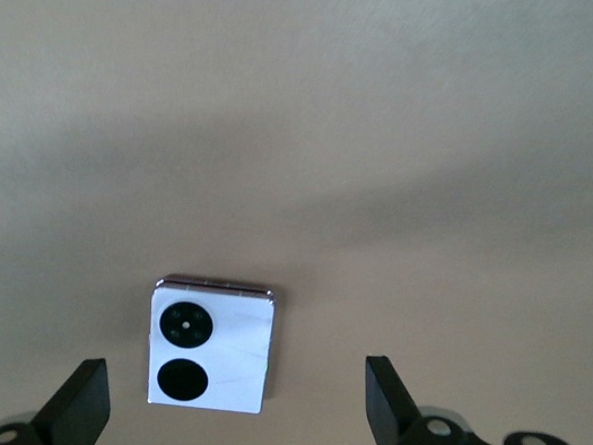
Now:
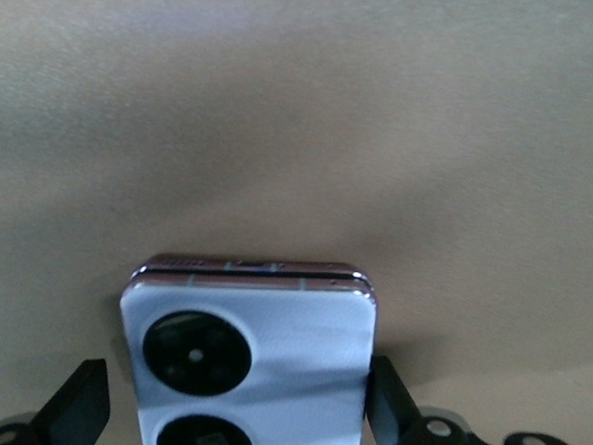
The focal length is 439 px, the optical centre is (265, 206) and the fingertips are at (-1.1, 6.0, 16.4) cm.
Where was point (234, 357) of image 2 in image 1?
[204, 327]
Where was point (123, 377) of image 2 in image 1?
[139, 343]
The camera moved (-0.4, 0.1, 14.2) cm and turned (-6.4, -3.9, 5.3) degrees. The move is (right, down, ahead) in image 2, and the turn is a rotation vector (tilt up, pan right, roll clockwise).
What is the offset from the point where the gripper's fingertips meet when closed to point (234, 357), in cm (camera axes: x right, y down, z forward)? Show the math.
Match in image 1: (204, 327)
Lens distortion: small
Without the rotation = (204, 327) rotated by (6.4, 3.9, -5.3) degrees = (244, 279)
Shift in y = 279 - 357 = -78 px
Pixels from centre = 279 - 206 = 73 px
Depth = (focal length · move down - pixels from centre · move ahead) / shift = (439 · 0.1 - 73 · 14.2) / (-78) = (43.9 - 1036.6) / (-78) = -992.7 / (-78) = 12.7 cm
Right of the camera = (x - centre x) · depth / focal length = (234 - 265) · 12.7 / 439 = -0.9 cm
Down from the camera = (y - centre y) · depth / focal length = (357 - 206) · 12.7 / 439 = 4.4 cm
Offset = (right, down, depth) - fingertips = (-0.9, 4.4, 12.7) - (-1.1, 6.0, 16.4) = (0.2, -1.6, -3.7) cm
If I closed now, would that point be between the fingertips? no
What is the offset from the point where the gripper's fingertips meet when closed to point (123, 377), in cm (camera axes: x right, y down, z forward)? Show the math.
Match in image 1: (139, 343)
Lens distortion: small
Without the rotation = (139, 343) rotated by (6.4, 3.9, -5.3) degrees = (184, 298)
Shift in y = 298 - 377 = -79 px
Pixels from centre = 298 - 206 = 92 px
Depth = (focal length · move down - pixels from centre · move ahead) / shift = (439 · 0.1 - 92 · 14.2) / (-79) = (43.9 - 1306.4) / (-79) = -1262.5 / (-79) = 16.0 cm
Right of the camera ≈ -5.3 cm
Down from the camera ≈ 6.4 cm
Offset = (right, down, depth) - fingertips = (-5.3, 6.4, 16.0) - (-1.1, 6.0, 16.4) = (-4.2, 0.4, -0.4) cm
If I closed now, would that point be between the fingertips? maybe
